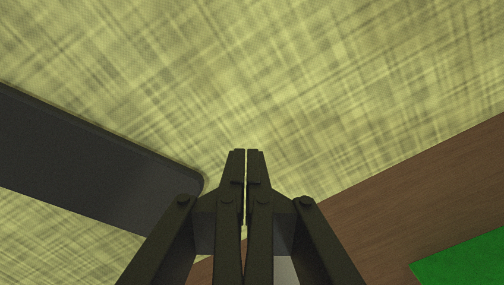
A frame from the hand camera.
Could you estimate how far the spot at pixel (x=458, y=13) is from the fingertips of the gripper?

0.152m

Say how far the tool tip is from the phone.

0.112m

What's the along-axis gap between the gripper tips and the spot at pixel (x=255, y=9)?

0.043m

